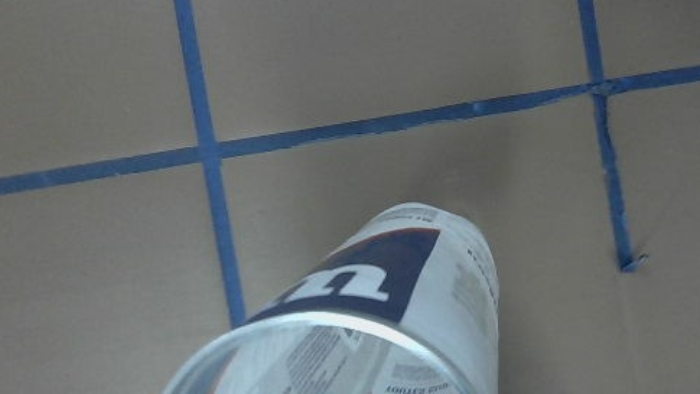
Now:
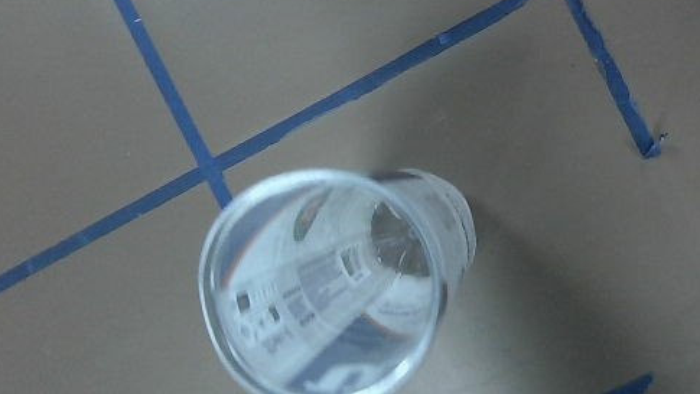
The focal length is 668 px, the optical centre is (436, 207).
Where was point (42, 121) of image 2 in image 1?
[43, 47]
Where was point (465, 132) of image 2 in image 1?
[470, 197]
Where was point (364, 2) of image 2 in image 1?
[415, 47]
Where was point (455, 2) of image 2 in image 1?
[498, 77]
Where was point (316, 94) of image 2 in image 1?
[341, 116]
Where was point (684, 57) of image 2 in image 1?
[678, 194]
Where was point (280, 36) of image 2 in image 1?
[324, 50]
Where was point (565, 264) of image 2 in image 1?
[523, 346]
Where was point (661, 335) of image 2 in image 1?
out of view
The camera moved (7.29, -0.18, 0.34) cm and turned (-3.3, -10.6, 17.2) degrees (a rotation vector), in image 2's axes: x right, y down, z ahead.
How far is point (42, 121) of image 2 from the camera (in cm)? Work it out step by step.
Same point in image 1: (43, 47)
Lens distortion: small
With the camera's turn undone = (43, 47) rotated by (3.3, 10.6, -17.2) degrees = (158, 119)
Parallax in x = 158 - 42 = 116 px
Pixels from centre = 158 - 436 = -278 px
Depth = (focal length * move right - pixels from centre * move ahead) / parallax = (668 * 7.29 - (-278) * 0.34) / 116 = (4869.72 - (-94.52)) / 116 = 4964.24 / 116 = 42.8 cm
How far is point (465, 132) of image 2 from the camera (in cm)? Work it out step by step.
Same point in image 1: (470, 197)
Lens distortion: small
With the camera's turn undone = (470, 197) rotated by (3.3, 10.6, -17.2) degrees = (584, 129)
Parallax in x = 584 - 465 = 119 px
Pixels from centre = 584 - 436 = 148 px
Depth = (focal length * move right - pixels from centre * move ahead) / parallax = (668 * 7.29 - 148 * 0.34) / 119 = (4869.72 - 50.32) / 119 = 4819.4 / 119 = 40.5 cm
